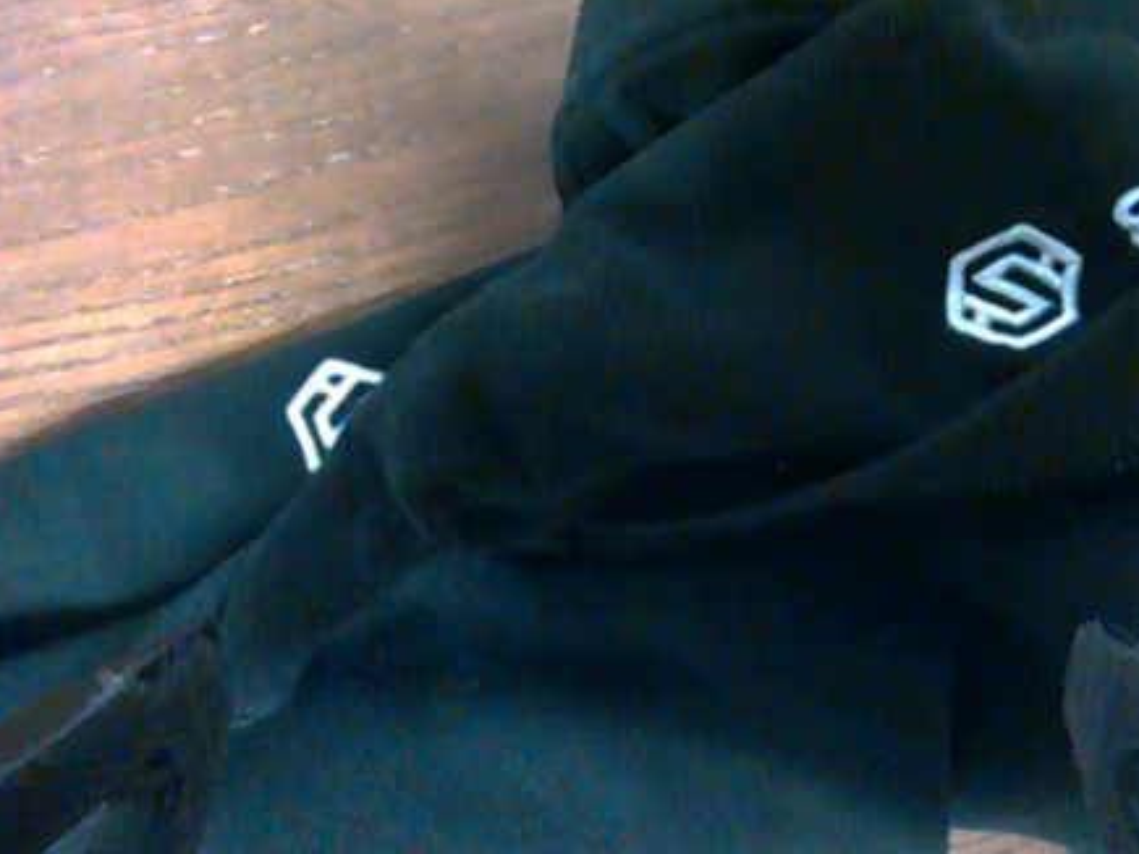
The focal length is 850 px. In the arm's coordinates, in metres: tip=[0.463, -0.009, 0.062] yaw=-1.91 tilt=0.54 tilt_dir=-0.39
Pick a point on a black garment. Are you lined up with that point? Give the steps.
Black garment: at (703, 543)
Where the gripper would land: (629, 605)
Gap right in the picture ≈ 0.013 m
Gap up in the picture ≈ 0.011 m
Picture right, in the arm's axes = (cos(yaw), sin(yaw)) = (cos(-1.91), sin(-1.91)) = (-0.333, -0.943)
Picture up, in the arm's axes = (-sin(yaw), cos(yaw)) = (0.943, -0.333)
Move = gap right × picture right + gap up × picture up = 0.013 × (-0.333, -0.943) + 0.011 × (0.943, -0.333) = (0.006, -0.016) m
Goal = tip + move = (0.463, -0.009) + (0.006, -0.016) = (0.469, -0.025) m
Length of the move = √(0.006² + (-0.016)²) = 0.017 m
Lined up (within 0.02 m)? 0.017 < 0.02, so yes
